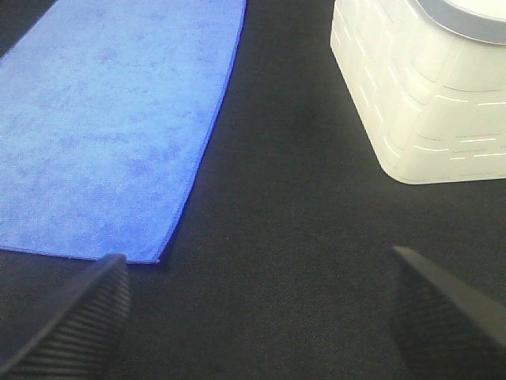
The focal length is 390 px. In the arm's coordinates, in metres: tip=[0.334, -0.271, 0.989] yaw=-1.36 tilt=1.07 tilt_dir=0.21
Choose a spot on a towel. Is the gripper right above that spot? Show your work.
Towel: at (111, 134)
Going straight down, the gripper lands: below the image
Error right in the image ≈ -0.146 m
Error up in the image ≈ 0.265 m
Image right, in the arm's axes = (cos(yaw), sin(yaw)) = (cos(-1.36), sin(-1.36)) = (0.209, -0.978)
Image up, in the arm's axes = (-sin(yaw), cos(yaw)) = (0.978, 0.209)
Move = error right · image right + error up · image up = -0.146 · (0.209, -0.978) + 0.265 · (0.978, 0.209) = (0.229, 0.198) m
New position = tip + move = (0.334, -0.271) + (0.229, 0.198) = (0.563, -0.073) m
Length of the move = √(0.229² + 0.198²) = 0.303 m
Lined up (within 0.02 m)? 0.303 ≥ 0.02, so no
